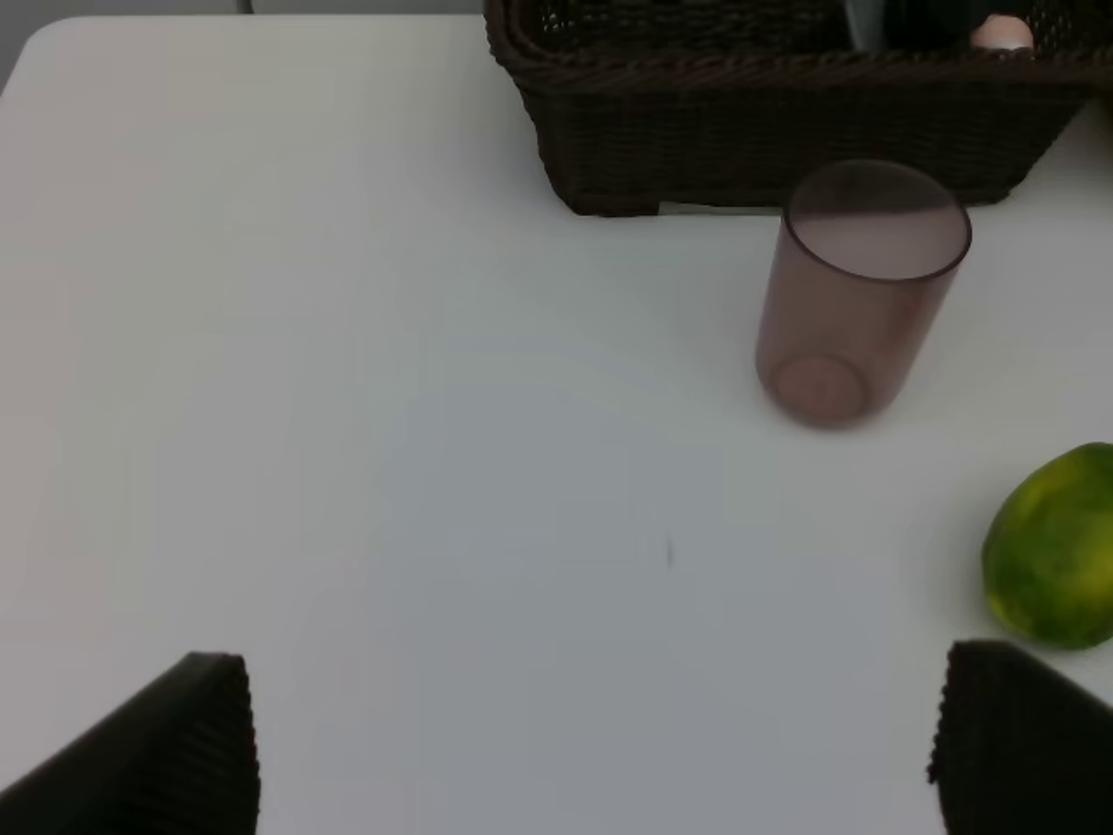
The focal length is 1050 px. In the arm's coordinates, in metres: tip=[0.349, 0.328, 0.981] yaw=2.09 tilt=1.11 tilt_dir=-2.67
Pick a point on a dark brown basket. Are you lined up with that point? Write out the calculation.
Dark brown basket: at (731, 122)
Going straight down, the gripper lands: below the picture
Offset right in the picture ≈ 0.085 m
Offset up in the picture ≈ 0.345 m
Picture right, in the arm's axes = (cos(yaw), sin(yaw)) = (cos(2.09), sin(2.09)) = (-0.496, 0.868)
Picture up, in the arm's axes = (-sin(yaw), cos(yaw)) = (-0.868, -0.496)
Move = offset right * picture right + offset up * picture up = 0.085 * (-0.496, 0.868) + 0.345 * (-0.868, -0.496) = (-0.342, -0.097) m
Goal = tip + move = (0.349, 0.328) + (-0.342, -0.097) = (0.007, 0.231) m
Distance to move = sqrt((-0.342)^2 + (-0.097)^2) = 0.355 m
Lined up (within 0.02 m)? 0.355 >= 0.02, so no
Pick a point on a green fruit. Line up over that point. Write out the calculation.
Green fruit: at (1056, 545)
Going straight down, the gripper lands: below the picture
Offset right in the picture ≈ 0.172 m
Offset up in the picture ≈ 0.136 m
Picture right, in the arm's axes = (cos(yaw), sin(yaw)) = (cos(2.09), sin(2.09)) = (-0.496, 0.868)
Picture up, in the arm's axes = (-sin(yaw), cos(yaw)) = (-0.868, -0.496)
Move = offset right * picture right + offset up * picture up = 0.172 * (-0.496, 0.868) + 0.136 * (-0.868, -0.496) = (-0.203, 0.082) m
Goal = tip + move = (0.349, 0.328) + (-0.203, 0.082) = (0.146, 0.410) m
Distance to move = sqrt((-0.203)^2 + 0.082^2) = 0.219 m
Already lined up (within 0.02 m)? 0.219 >= 0.02, so no
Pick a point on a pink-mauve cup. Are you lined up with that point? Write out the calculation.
Pink-mauve cup: at (856, 289)
Going straight down, the gripper lands: below the picture
Offset right in the picture ≈ 0.113 m
Offset up in the picture ≈ 0.219 m
Picture right, in the arm's axes = (cos(yaw), sin(yaw)) = (cos(2.09), sin(2.09)) = (-0.496, 0.868)
Picture up, in the arm's axes = (-sin(yaw), cos(yaw)) = (-0.868, -0.496)
Move = offset right * picture right + offset up * picture up = 0.113 * (-0.496, 0.868) + 0.219 * (-0.868, -0.496) = (-0.246, -0.011) m
Goal = tip + move = (0.349, 0.328) + (-0.246, -0.011) = (0.103, 0.317) m
Distance to move = sqrt((-0.246)^2 + (-0.011)^2) = 0.246 m
Lined up (within 0.02 m)? 0.246 >= 0.02, so no
